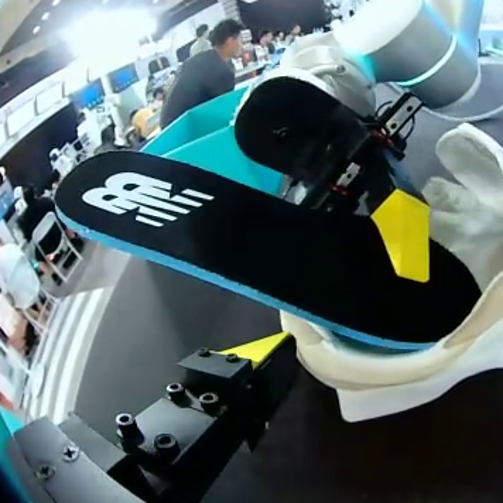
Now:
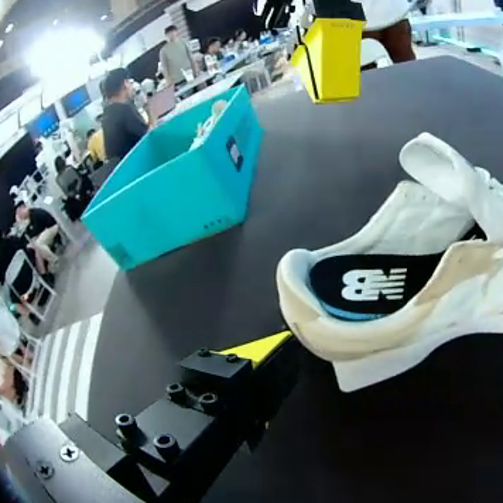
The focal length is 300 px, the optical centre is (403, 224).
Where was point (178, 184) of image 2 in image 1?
[205, 163]
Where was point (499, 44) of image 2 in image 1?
out of view
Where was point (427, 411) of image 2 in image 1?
[435, 443]
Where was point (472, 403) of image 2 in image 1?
[487, 440]
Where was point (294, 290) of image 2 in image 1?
moved
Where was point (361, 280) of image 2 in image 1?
moved
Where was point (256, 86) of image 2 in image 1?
hidden
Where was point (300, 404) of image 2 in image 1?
[295, 412]
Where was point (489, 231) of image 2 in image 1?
out of view
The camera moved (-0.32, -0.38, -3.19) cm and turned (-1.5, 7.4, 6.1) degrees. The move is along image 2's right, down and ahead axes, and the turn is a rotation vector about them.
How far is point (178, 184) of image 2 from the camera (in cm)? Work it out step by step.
In image 1: (205, 163)
Lens distortion: too large to triangulate
Depth ≈ 32.8 cm
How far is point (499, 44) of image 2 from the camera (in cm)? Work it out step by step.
In image 1: out of view, so can't triangulate
Depth ≈ 341.0 cm
